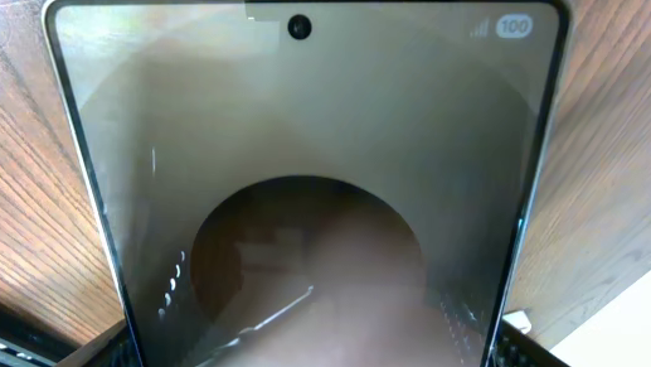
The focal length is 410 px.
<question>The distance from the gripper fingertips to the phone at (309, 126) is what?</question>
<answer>5.3 centimetres</answer>
